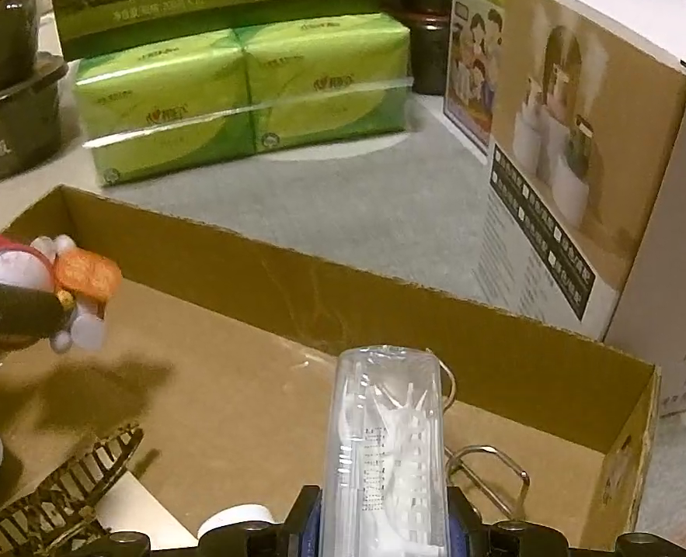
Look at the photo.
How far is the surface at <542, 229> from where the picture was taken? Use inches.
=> approximately 9.7 in
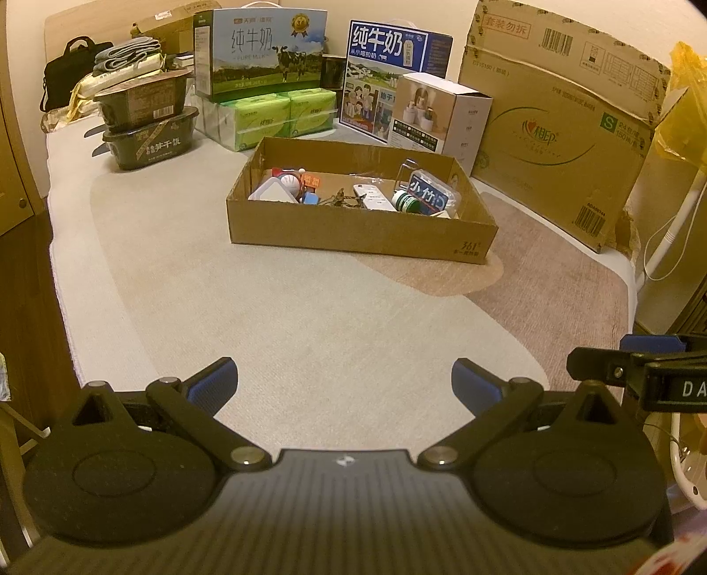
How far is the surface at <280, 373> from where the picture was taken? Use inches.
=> approximately 11.2 in
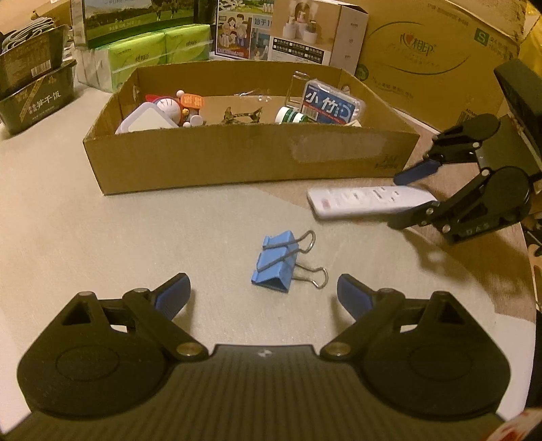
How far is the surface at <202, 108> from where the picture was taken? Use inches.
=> approximately 13.2 in
